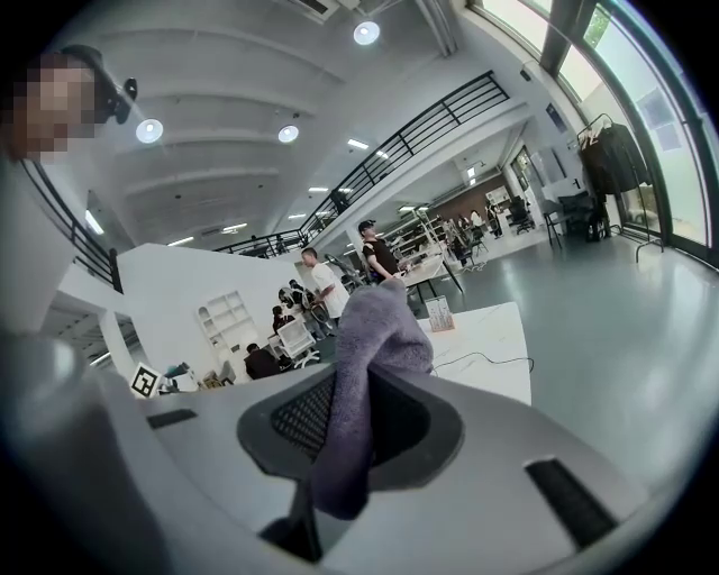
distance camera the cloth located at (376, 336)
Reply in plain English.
I'd estimate 0.3 feet.
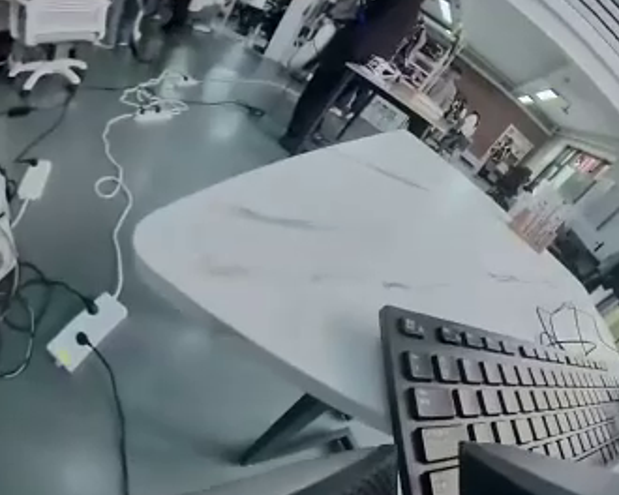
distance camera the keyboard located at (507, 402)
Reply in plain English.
I'd estimate 0.4 feet.
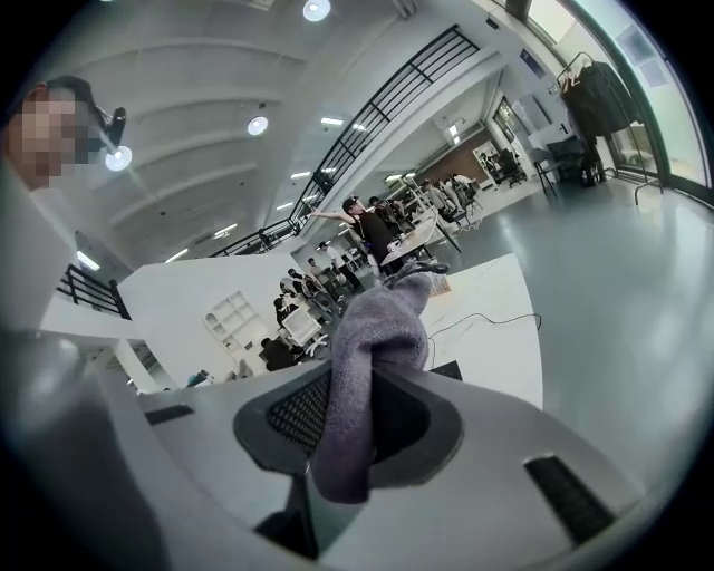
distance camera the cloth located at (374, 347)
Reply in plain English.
I'd estimate 0.3 feet.
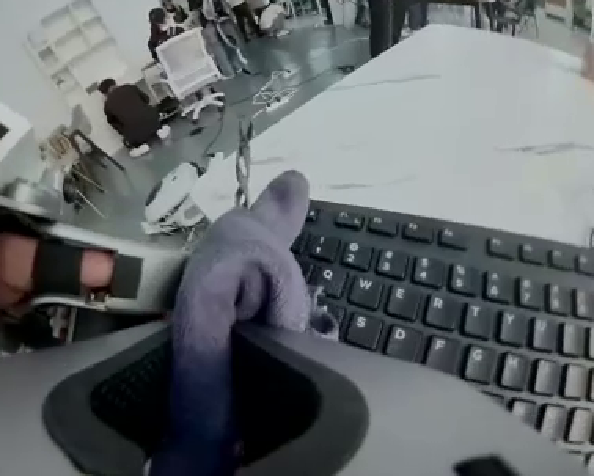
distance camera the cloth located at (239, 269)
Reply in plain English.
I'd estimate 0.3 feet.
